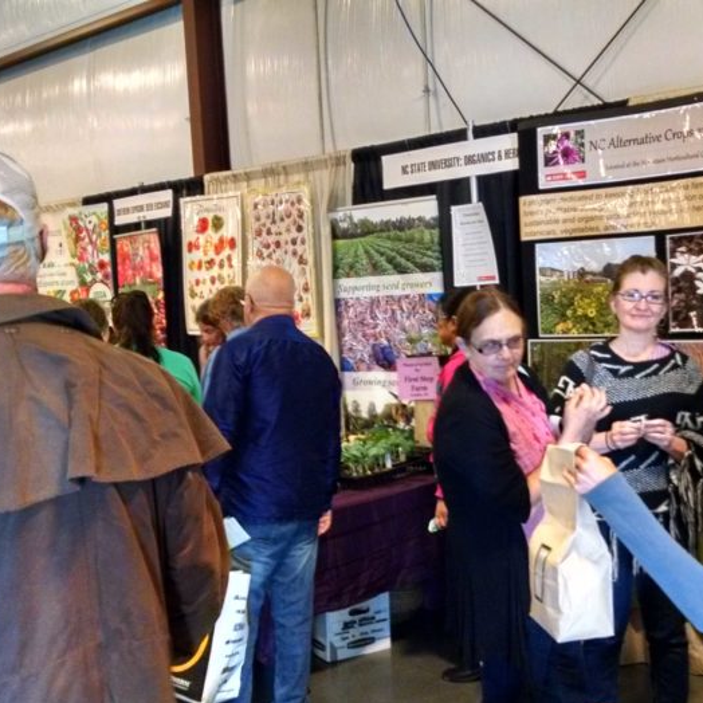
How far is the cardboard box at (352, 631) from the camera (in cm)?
383.2
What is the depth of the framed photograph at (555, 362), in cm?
401.6
